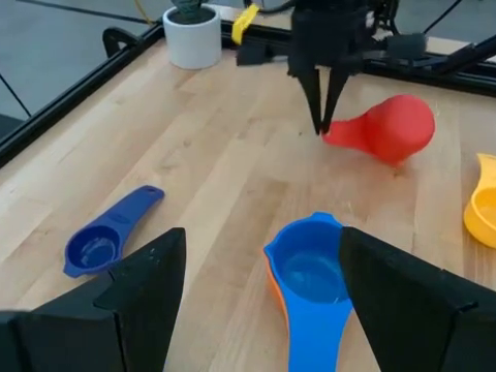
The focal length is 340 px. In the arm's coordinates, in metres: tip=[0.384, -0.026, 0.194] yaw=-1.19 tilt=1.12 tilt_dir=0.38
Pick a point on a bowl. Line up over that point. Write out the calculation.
Bowl: at (399, 123)
Going straight down, the gripper lands: below the image
Offset right in the image ≈ 0.169 m
Offset up in the image ≈ 0.242 m
Image right, in the arm's axes = (cos(yaw), sin(yaw)) = (cos(-1.19), sin(-1.19)) = (0.372, -0.928)
Image up, in the arm's axes = (-sin(yaw), cos(yaw)) = (0.928, 0.372)
Move = offset right × image right + offset up × image up = 0.169 × (0.372, -0.928) + 0.242 × (0.928, 0.372) = (0.287, -0.067) m
New position = tip + move = (0.384, -0.026) + (0.287, -0.067) = (0.671, -0.093) m
Distance to move = √(0.287² + (-0.067)²) = 0.295 m
Lined up already (within 0.02 m)? 0.295 ≥ 0.02, so no
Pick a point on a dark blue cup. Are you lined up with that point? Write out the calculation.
Dark blue cup: at (106, 243)
Going straight down, the gripper lands: below the image
Offset right in the image ≈ -0.138 m
Offset up in the image ≈ 0.134 m
Image right, in the arm's axes = (cos(yaw), sin(yaw)) = (cos(-1.19), sin(-1.19)) = (0.372, -0.928)
Image up, in the arm's axes = (-sin(yaw), cos(yaw)) = (0.928, 0.372)
Move = offset right × image right + offset up × image up = -0.138 × (0.372, -0.928) + 0.134 × (0.928, 0.372) = (0.073, 0.178) m
New position = tip + move = (0.384, -0.026) + (0.073, 0.178) = (0.457, 0.152) m
Distance to move = √(0.073² + 0.178²) = 0.192 m
Lined up (within 0.02 m)? 0.192 ≥ 0.02, so no
